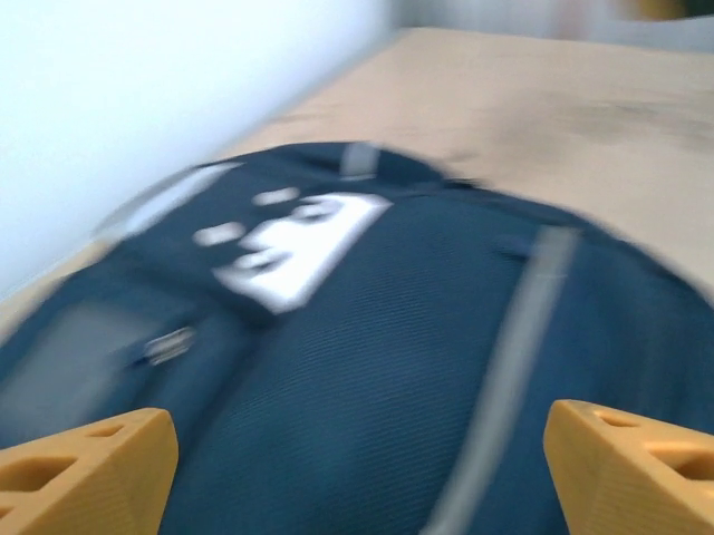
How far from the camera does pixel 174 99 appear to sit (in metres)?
0.542

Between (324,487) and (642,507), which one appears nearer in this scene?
(642,507)

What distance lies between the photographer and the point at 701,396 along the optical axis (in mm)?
185

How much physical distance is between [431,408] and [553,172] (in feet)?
1.029

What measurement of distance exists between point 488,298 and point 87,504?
0.193m

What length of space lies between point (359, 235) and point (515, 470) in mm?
151

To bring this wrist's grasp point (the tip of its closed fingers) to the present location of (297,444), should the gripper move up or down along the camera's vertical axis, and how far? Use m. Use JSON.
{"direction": "down", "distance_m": 0.042}

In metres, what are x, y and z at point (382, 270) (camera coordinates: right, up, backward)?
(0.016, -0.003, -0.241)

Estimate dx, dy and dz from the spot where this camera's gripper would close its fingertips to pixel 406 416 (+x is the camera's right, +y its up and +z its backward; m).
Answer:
(0.022, -0.031, -0.092)

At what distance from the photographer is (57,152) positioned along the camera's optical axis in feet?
1.534

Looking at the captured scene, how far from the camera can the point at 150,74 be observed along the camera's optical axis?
0.508 m

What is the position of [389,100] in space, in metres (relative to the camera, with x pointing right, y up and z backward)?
(0.049, 0.215, -0.568)

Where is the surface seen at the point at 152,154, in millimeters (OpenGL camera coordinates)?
(-253, 140, -547)

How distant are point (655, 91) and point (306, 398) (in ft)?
1.701

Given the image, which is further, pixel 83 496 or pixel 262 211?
pixel 262 211

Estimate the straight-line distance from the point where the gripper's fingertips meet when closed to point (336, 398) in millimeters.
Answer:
104

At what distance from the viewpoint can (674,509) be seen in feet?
0.190

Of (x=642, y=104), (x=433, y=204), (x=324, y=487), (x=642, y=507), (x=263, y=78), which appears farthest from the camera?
(x=263, y=78)

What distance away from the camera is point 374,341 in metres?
0.212

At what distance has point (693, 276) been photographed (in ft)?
1.005

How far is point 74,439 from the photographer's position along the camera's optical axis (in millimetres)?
76

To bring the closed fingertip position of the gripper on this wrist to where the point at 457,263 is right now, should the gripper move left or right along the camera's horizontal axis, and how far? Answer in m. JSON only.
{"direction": "right", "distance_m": 0.057}

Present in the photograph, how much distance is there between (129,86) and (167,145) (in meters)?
0.083

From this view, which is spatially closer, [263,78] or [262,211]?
[262,211]

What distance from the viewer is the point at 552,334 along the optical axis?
0.672ft

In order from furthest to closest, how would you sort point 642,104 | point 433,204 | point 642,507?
point 642,104, point 433,204, point 642,507

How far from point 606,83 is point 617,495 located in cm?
56.5
